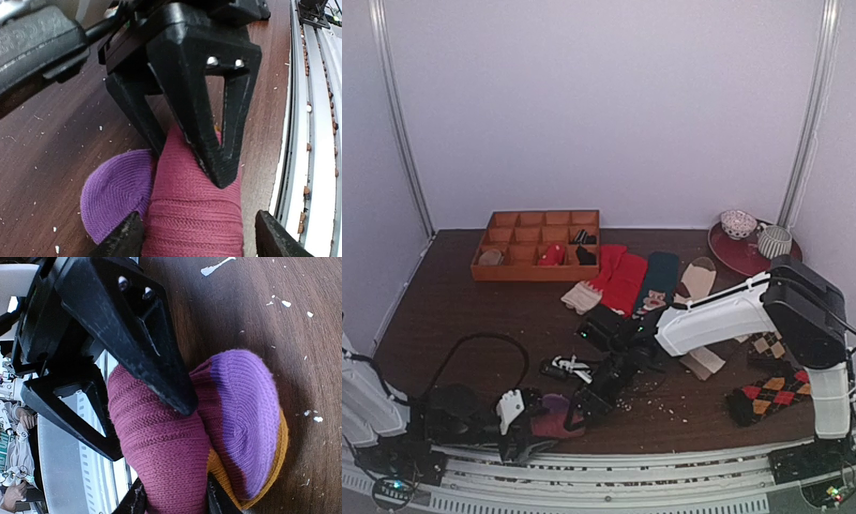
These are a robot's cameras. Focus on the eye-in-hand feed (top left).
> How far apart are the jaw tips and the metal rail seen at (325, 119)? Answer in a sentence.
Distance from the claw tips to the metal rail seen at (325, 119) is estimated at 16.3 cm.
